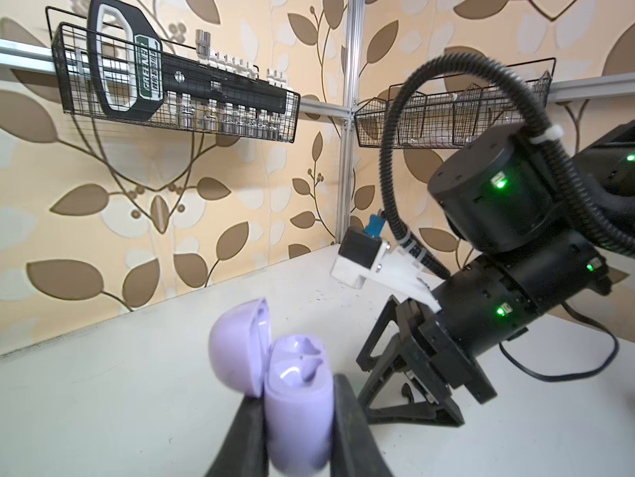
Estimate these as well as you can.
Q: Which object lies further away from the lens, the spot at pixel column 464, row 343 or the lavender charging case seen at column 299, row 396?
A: spot at pixel column 464, row 343
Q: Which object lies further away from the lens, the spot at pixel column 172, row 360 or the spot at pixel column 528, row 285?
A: spot at pixel column 172, row 360
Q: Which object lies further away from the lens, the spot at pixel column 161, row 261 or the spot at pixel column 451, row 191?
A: spot at pixel column 161, row 261
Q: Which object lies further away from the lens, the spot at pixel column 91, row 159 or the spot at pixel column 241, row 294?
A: spot at pixel column 241, row 294
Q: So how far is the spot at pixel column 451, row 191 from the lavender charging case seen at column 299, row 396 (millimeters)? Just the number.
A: 164
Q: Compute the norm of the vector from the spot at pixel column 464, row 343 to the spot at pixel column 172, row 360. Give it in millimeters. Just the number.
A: 400
